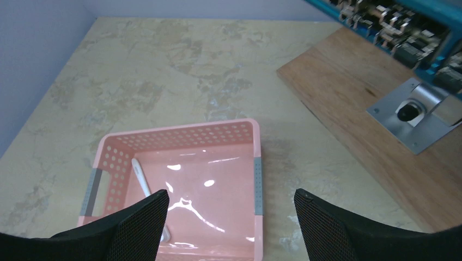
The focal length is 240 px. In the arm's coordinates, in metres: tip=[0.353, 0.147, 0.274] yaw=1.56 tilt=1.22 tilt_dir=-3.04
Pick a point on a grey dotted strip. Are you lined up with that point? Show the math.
Grey dotted strip: pixel (95, 176)
Going straight down, the gripper lands at: (278, 228)
Offset right in the image: about -0.295 m
Offset up in the image: about 0.084 m
Image right, in the arm's axes = (cos(yaw), sin(yaw)) = (cos(1.56), sin(1.56)) = (0.011, 1.000)
Image up, in the arm's axes = (-sin(yaw), cos(yaw)) = (-1.000, 0.011)
Move = offset right * image right + offset up * image up = -0.295 * (0.011, 1.000) + 0.084 * (-1.000, 0.011) = (-0.087, -0.294) m
Target = tip + move = (0.353, 0.147) + (-0.087, -0.294) = (0.266, -0.147) m
Length of the move = sqrt((-0.087)^2 + (-0.294)^2) = 0.307 m
Lined up (within 0.02 m)? 0.307 >= 0.02, so no
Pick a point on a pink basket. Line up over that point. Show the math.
Pink basket: pixel (199, 159)
Going straight down, the gripper lands at: (278, 228)
Offset right in the image: about -0.138 m
Offset up in the image: about 0.129 m
Image right, in the arm's axes = (cos(yaw), sin(yaw)) = (cos(1.56), sin(1.56)) = (0.011, 1.000)
Image up, in the arm's axes = (-sin(yaw), cos(yaw)) = (-1.000, 0.011)
Move = offset right * image right + offset up * image up = -0.138 * (0.011, 1.000) + 0.129 * (-1.000, 0.011) = (-0.131, -0.137) m
Target = tip + move = (0.353, 0.147) + (-0.131, -0.137) = (0.222, 0.010) m
Length of the move = sqrt((-0.131)^2 + (-0.137)^2) = 0.190 m
Already lined up (within 0.02 m)? 0.190 >= 0.02, so no
